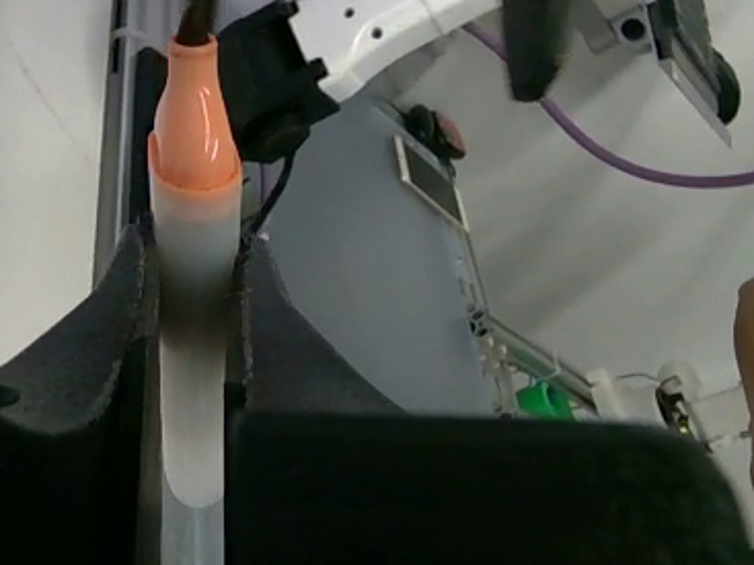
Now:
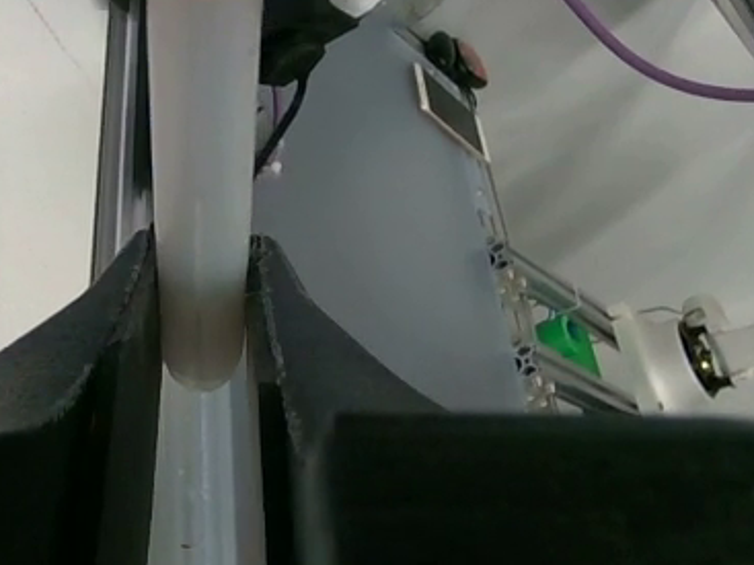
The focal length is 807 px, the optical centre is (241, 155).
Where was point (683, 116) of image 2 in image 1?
[653, 186]
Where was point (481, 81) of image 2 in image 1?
[459, 152]
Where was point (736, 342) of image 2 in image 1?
[712, 408]
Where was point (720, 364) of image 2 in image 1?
[697, 430]
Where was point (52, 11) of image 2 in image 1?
[53, 92]
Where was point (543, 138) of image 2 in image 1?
[520, 208]
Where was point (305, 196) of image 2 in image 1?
[291, 267]
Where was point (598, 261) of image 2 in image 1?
[577, 329]
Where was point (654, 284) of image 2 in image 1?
[632, 351]
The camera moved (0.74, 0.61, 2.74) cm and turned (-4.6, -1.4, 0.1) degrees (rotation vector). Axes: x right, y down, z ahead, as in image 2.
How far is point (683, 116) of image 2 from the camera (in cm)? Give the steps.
Match in image 1: (653, 186)
Lens distortion: small
With the camera's turn undone = (653, 186) rotated by (4.6, 1.4, -0.1) degrees = (678, 120)
Shift in x = 678 - 683 = -5 px, too small to triangulate
Depth by eye ~ 131.4 cm
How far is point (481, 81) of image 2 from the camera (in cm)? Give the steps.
Match in image 1: (459, 152)
Lens distortion: small
With the camera's turn undone = (459, 152) rotated by (4.6, 1.4, -0.1) degrees = (481, 86)
Shift in y = 86 - 81 = 5 px, too small to triangulate
Depth by eye ~ 108.2 cm
